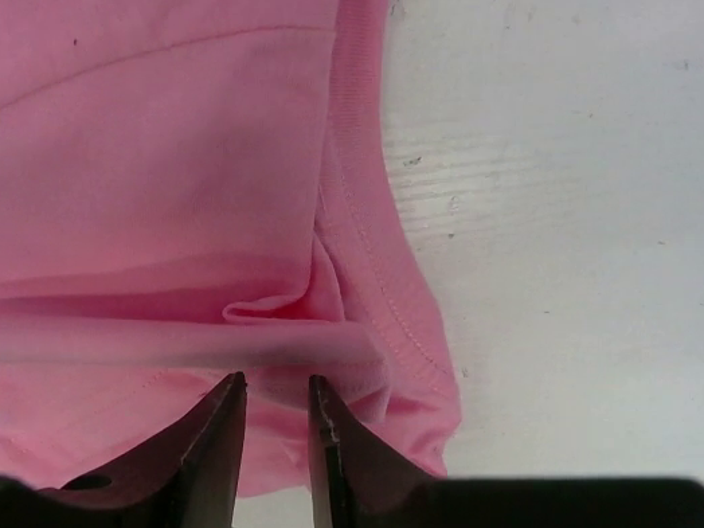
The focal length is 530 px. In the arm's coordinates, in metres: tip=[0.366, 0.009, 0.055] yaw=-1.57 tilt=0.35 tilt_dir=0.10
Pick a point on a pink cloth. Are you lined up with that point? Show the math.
Pink cloth: at (130, 199)
Going straight down, the gripper lands at: (279, 347)
Gap right in the image ≈ -0.045 m
Gap up in the image ≈ 0.043 m
Image right, in the arm's axes = (cos(yaw), sin(yaw)) = (cos(-1.57), sin(-1.57)) = (0.001, -1.000)
Image up, in the arm's axes = (-sin(yaw), cos(yaw)) = (1.000, 0.001)
Move = gap right · image right + gap up · image up = -0.045 · (0.001, -1.000) + 0.043 · (1.000, 0.001) = (0.043, 0.045) m
Goal = tip + move = (0.366, 0.009) + (0.043, 0.045) = (0.409, 0.054) m
Length of the move = √(0.043² + 0.045²) = 0.062 m
Lined up (within 0.02 m)? 0.062 ≥ 0.02, so no
